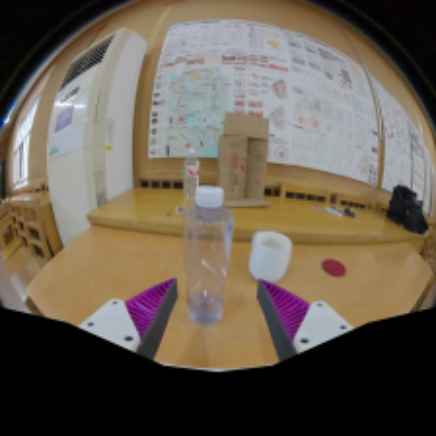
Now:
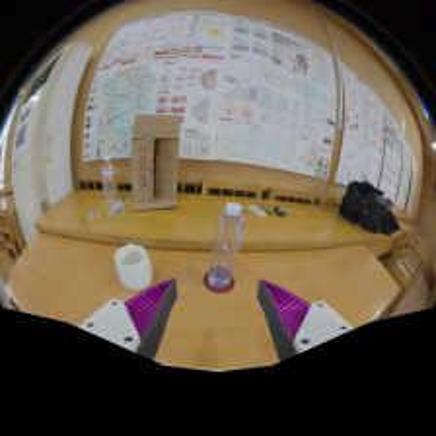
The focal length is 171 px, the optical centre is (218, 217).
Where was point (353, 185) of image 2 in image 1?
[397, 189]
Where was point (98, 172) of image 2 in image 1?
[166, 170]
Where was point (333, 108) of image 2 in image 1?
[374, 119]
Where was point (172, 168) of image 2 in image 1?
[260, 168]
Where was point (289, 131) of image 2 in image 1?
[347, 140]
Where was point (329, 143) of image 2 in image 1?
[376, 151]
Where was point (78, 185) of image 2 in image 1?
[139, 184]
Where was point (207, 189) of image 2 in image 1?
[285, 192]
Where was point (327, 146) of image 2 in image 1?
[375, 155]
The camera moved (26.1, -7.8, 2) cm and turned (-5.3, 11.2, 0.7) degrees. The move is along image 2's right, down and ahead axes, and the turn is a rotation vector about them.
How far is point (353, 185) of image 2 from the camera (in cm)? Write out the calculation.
In image 1: (397, 189)
Lens distortion: too large to triangulate
Depth ≈ 83.0 cm
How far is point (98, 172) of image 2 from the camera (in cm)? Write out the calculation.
In image 1: (166, 170)
Lens distortion: too large to triangulate
Depth ≈ 84.8 cm
